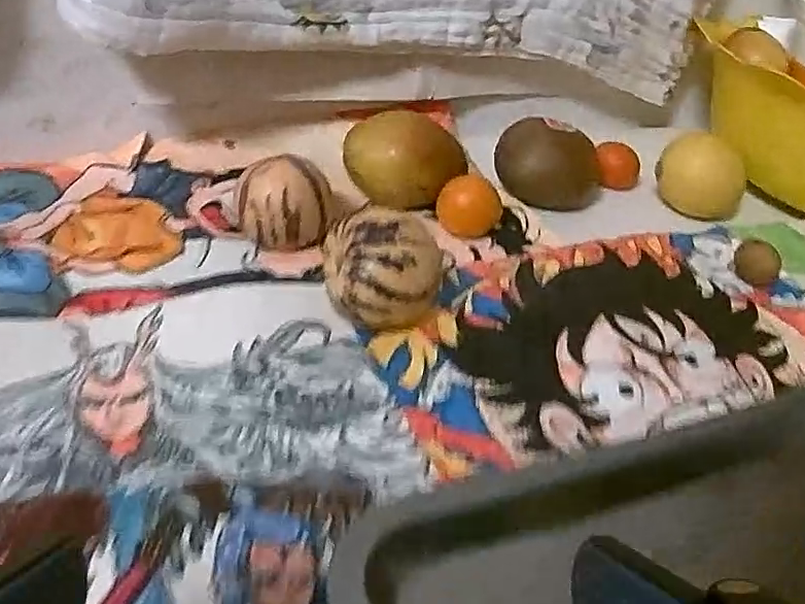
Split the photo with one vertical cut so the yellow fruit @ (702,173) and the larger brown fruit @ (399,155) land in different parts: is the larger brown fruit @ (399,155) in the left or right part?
Left

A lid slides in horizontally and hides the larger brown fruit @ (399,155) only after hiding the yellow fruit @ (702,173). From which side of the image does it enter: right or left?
Right

